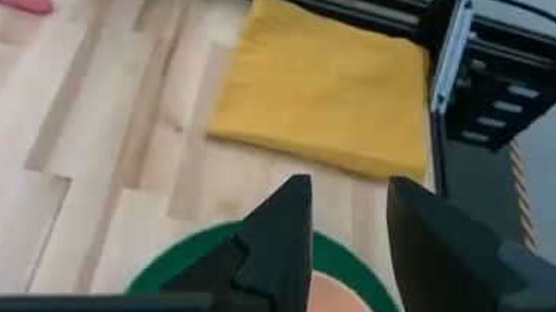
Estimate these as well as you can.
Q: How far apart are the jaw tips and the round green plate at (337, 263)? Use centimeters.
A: Approximately 36.7 centimeters.
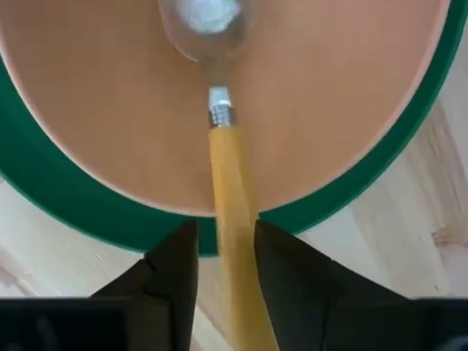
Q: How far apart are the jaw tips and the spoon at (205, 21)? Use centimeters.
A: Approximately 13.0 centimeters.
